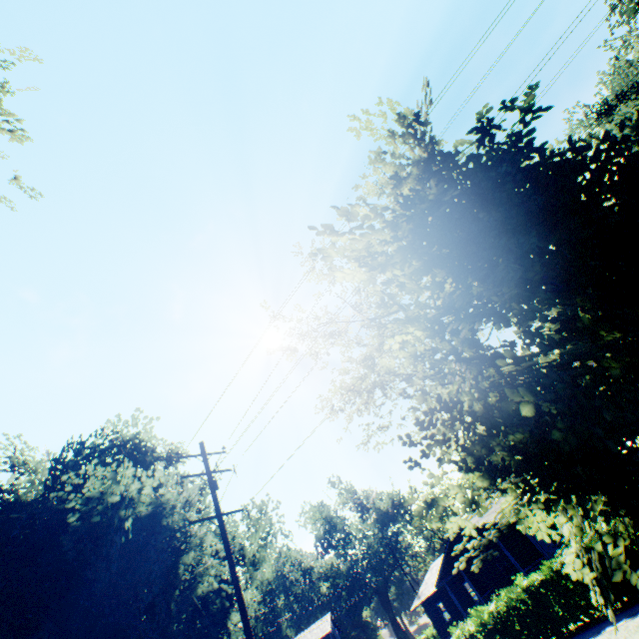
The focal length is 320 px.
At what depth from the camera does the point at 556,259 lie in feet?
9.93

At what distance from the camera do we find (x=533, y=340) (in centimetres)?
260

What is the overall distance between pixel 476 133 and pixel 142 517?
76.8 feet

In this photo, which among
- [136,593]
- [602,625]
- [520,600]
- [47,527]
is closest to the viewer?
[602,625]

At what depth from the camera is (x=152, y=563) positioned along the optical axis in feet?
60.5

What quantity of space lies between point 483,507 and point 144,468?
3396cm

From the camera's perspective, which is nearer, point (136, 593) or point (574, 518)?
point (574, 518)

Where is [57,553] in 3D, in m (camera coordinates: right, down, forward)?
(-14.78, 13.20, 18.02)

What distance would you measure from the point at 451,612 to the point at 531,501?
43088 millimetres

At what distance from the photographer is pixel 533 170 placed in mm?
3258

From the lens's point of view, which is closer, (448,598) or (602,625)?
(602,625)

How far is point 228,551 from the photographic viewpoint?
10.5 m

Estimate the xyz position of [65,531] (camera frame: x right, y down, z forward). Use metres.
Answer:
(-13.98, 11.67, 17.58)

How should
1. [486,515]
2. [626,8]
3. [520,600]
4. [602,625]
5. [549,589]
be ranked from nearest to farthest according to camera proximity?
[602,625] → [549,589] → [520,600] → [486,515] → [626,8]

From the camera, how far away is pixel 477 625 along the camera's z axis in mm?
16750

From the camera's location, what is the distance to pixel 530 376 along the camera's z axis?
2268 mm

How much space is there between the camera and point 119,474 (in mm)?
18703

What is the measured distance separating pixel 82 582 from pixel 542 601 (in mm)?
22321

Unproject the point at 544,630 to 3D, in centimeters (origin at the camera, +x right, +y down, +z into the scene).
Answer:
(1055, 1458, 1498)

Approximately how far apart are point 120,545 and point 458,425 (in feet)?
62.6

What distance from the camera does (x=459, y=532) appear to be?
27.0 m

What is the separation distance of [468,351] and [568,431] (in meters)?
1.40
